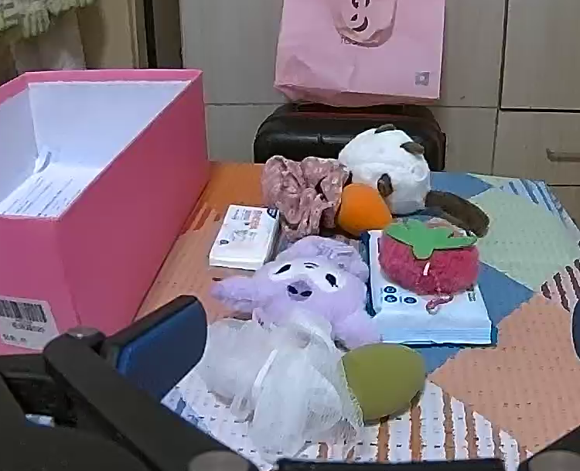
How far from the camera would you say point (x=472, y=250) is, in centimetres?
35.4 centimetres
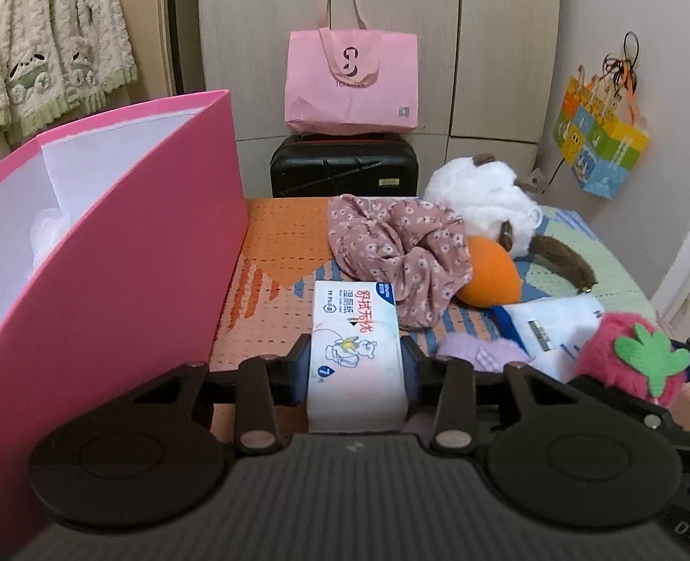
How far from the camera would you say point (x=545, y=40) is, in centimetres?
68.2 centimetres
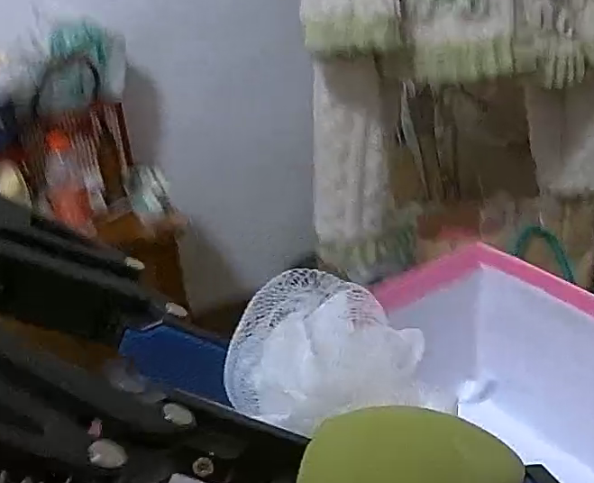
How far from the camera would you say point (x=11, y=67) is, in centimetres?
112.0 centimetres
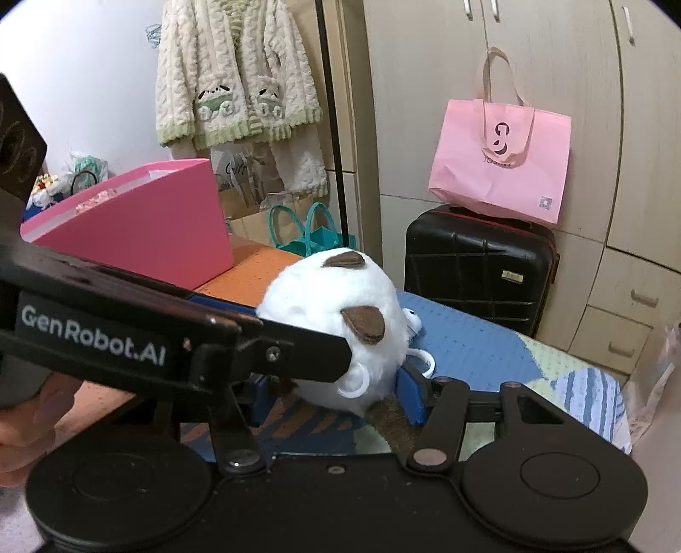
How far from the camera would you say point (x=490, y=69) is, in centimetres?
56.6 centimetres
